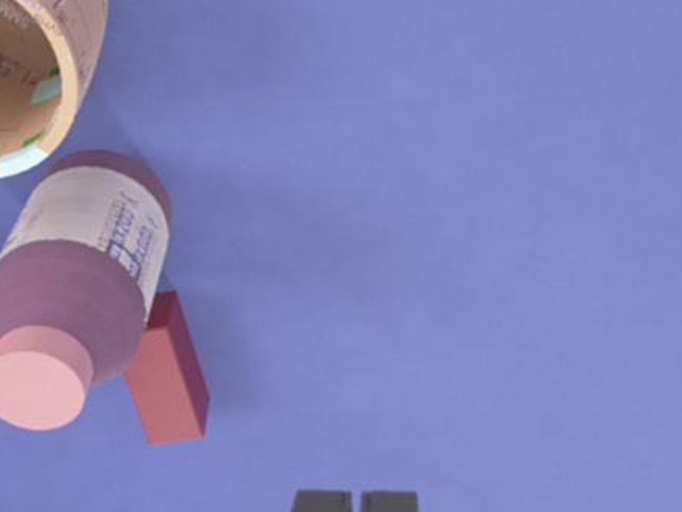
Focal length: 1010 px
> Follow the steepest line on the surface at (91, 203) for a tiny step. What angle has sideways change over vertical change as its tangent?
0 deg.
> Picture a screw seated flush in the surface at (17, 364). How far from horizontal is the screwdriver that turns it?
90 deg.
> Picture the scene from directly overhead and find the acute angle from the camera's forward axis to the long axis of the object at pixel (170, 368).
9 deg.
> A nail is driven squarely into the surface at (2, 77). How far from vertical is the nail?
84 deg.
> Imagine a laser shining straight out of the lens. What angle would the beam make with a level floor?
59 deg.
